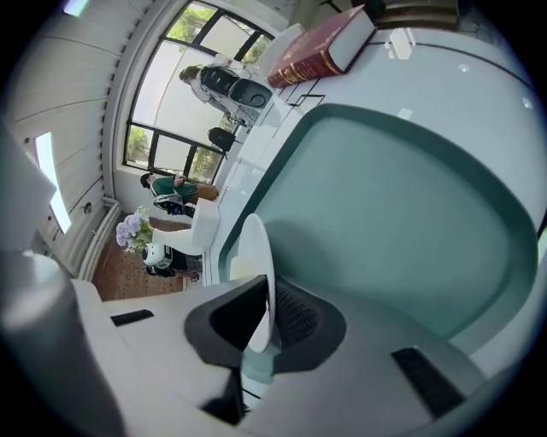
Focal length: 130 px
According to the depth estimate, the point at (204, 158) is 2.50 m from the camera.
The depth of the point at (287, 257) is 0.14 m.
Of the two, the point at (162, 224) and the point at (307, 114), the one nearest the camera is the point at (307, 114).
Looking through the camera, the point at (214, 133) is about 2.07 m away.
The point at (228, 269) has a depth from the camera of 0.26 m.
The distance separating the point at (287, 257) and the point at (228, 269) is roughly 0.18 m.
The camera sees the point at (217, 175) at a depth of 2.71 m.
